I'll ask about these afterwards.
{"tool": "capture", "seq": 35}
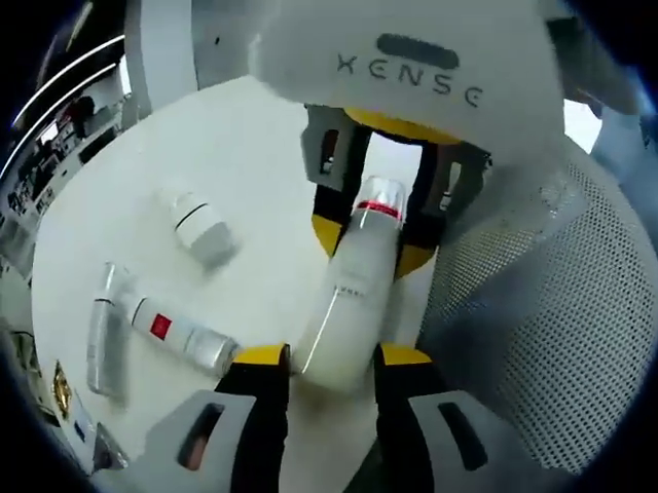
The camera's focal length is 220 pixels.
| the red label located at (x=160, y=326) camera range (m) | 0.098 |
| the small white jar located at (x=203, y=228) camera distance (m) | 0.147 |
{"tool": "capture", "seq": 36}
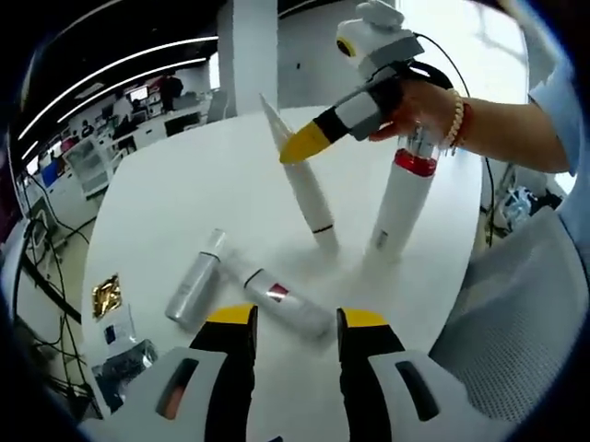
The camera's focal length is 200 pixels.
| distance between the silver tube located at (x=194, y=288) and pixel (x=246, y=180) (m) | 0.258 |
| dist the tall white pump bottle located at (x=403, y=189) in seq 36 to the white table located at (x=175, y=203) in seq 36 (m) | 0.366 |
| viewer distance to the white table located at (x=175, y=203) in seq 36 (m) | 0.318 |
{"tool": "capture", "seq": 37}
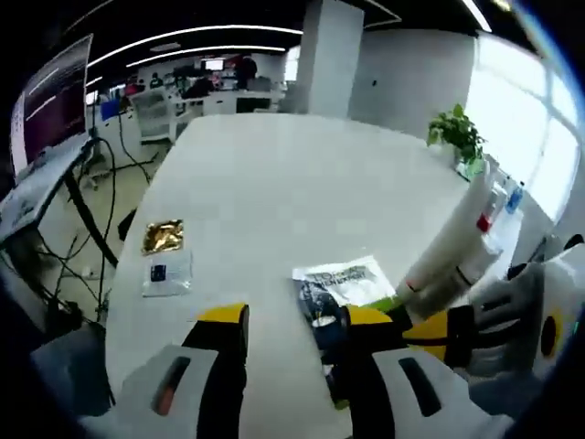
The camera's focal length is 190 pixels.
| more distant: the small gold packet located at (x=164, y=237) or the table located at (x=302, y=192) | table |
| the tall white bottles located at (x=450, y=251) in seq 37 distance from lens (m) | 0.134 |
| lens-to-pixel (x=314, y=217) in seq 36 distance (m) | 0.198 |
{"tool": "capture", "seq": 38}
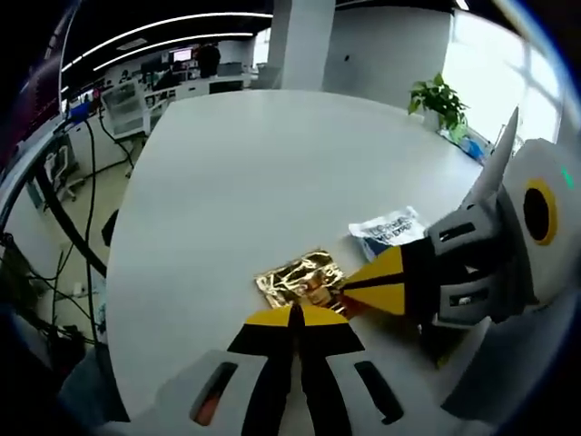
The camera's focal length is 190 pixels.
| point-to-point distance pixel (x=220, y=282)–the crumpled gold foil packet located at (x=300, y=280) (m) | 0.060 |
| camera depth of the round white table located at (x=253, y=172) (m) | 0.238 |
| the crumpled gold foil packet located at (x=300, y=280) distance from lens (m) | 0.139 |
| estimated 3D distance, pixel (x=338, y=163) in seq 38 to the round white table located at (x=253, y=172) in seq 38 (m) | 0.128 |
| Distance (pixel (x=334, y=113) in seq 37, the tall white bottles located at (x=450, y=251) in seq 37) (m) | 3.164 |
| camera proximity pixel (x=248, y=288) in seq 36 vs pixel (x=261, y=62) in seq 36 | pixel (x=248, y=288) in seq 36 |
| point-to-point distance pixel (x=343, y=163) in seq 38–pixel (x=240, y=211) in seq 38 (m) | 0.180 |
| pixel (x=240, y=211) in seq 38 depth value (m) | 0.186 |
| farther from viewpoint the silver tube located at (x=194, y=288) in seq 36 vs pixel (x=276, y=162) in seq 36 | pixel (x=276, y=162) in seq 36 |
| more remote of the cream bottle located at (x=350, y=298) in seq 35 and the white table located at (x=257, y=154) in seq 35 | white table |
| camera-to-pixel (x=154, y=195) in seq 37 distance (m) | 0.291 |
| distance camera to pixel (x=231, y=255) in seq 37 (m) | 0.223 |
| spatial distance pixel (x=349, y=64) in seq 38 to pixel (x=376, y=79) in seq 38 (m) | 0.670 |
